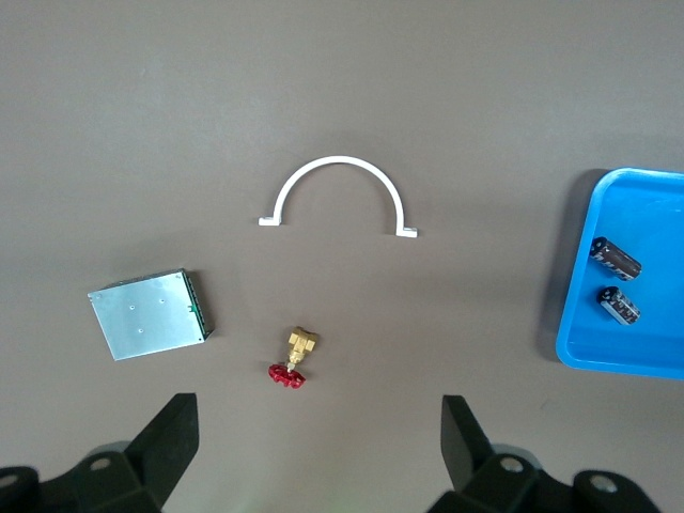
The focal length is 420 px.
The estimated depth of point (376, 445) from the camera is 0.615 m.
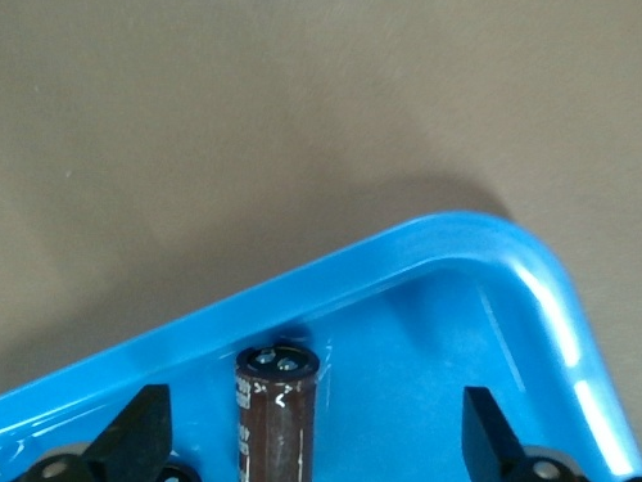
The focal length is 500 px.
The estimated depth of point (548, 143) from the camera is 0.162 m.
